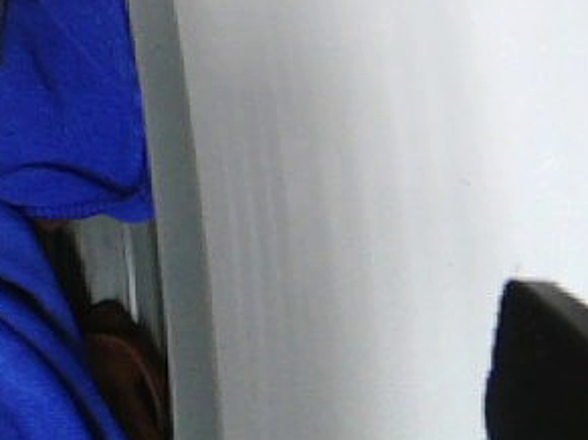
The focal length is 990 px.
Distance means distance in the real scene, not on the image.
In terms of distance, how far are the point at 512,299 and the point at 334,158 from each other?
273mm

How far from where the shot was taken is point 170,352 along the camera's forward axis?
0.24 m

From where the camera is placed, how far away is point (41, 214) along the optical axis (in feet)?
1.08

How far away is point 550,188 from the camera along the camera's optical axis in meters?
0.40

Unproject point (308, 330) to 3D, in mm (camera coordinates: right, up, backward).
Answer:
(5, -41, -391)

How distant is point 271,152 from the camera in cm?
38.9

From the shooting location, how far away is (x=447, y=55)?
15.66 inches

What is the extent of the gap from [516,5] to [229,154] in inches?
5.06

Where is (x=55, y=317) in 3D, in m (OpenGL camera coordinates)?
(-0.079, -0.033, -0.330)

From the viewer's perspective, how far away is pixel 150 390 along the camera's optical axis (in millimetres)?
360

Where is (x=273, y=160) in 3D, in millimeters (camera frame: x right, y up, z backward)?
(-8, 23, -389)

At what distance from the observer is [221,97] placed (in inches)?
15.20

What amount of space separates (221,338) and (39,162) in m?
0.11

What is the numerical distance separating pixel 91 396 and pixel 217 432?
9.7 centimetres

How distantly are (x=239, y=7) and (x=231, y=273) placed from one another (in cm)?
10.4

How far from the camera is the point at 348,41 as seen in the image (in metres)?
0.39

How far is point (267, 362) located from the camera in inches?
15.31

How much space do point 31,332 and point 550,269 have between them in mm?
200
